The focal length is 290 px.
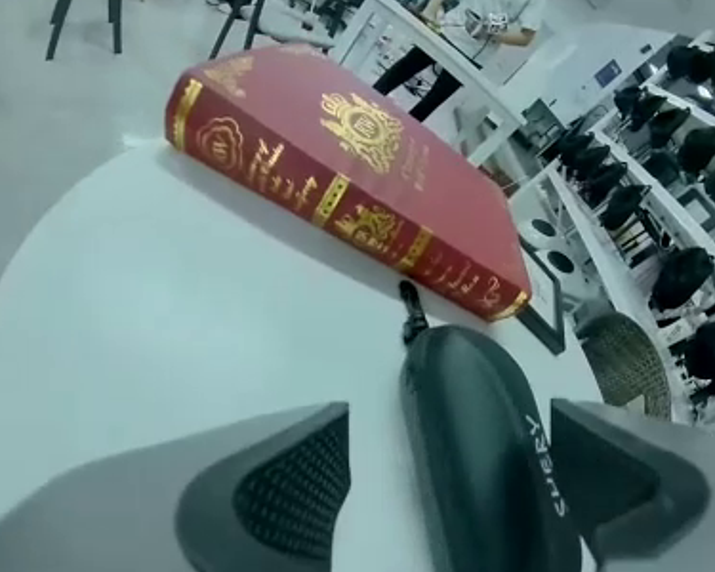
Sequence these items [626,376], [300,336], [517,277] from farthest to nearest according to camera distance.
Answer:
[626,376] → [517,277] → [300,336]

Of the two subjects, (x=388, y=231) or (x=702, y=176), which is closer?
(x=388, y=231)

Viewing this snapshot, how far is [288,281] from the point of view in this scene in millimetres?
158

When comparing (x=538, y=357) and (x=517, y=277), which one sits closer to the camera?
(x=517, y=277)

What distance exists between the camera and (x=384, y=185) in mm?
177

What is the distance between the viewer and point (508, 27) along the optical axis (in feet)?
3.381

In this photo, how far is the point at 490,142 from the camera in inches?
42.47

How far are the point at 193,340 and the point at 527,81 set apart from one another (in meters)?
4.770

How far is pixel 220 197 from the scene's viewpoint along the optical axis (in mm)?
164

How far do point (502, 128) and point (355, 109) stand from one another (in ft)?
3.702

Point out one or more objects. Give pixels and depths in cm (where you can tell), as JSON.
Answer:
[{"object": "red book", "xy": [347, 172], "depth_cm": 16.3}, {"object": "black case", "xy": [481, 489]}]

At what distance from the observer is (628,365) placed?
1.783 ft

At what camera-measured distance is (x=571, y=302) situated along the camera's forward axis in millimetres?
1304

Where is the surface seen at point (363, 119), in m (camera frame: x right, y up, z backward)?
(-0.001, 0.132, -0.213)

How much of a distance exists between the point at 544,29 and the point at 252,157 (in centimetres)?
481.9

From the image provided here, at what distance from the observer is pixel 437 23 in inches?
46.93

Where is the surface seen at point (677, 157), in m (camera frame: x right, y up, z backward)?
(1.278, 0.540, -0.636)

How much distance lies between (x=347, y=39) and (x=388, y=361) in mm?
1240
